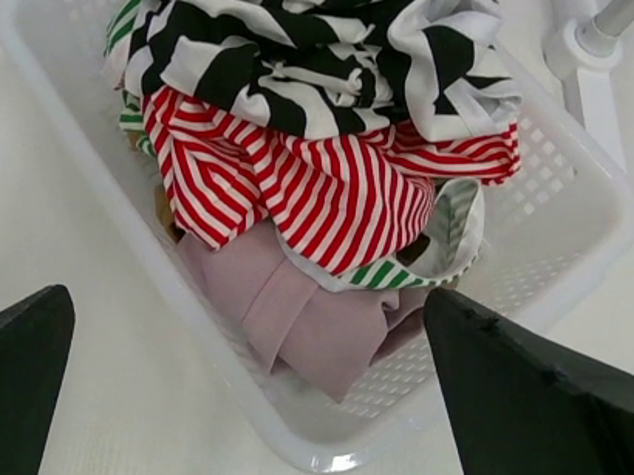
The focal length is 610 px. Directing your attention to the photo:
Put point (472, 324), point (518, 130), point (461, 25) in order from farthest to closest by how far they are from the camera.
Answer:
1. point (518, 130)
2. point (461, 25)
3. point (472, 324)

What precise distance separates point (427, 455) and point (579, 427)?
1.068ft

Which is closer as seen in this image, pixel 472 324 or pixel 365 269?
pixel 472 324

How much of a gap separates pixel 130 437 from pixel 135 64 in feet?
0.721

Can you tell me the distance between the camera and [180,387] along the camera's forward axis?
37.7cm

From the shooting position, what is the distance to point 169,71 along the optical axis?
11.13 inches

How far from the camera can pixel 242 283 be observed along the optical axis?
0.330 m

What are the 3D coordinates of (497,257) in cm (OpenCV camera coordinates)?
(12.5, 1.4, 43.5)

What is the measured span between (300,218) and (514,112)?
0.506 feet

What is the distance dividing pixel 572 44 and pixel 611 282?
0.202m

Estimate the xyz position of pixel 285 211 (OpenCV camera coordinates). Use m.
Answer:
(-0.016, -0.013, 0.304)

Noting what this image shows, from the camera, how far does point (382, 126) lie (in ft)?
1.066

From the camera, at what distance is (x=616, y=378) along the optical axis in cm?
9.5

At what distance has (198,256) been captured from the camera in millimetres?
336

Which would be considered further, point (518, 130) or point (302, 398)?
point (518, 130)

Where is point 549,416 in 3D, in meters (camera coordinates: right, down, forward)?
(0.034, 0.027, 0.093)

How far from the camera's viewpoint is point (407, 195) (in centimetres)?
32.8

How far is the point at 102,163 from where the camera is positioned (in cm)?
31.4

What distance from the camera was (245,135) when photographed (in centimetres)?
29.9

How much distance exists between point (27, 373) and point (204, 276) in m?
0.222

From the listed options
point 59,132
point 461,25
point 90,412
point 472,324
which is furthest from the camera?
point 90,412
